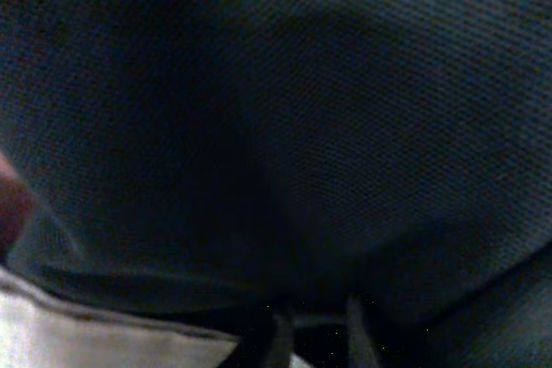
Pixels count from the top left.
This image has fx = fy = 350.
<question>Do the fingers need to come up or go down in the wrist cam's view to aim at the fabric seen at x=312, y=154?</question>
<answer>Up.</answer>
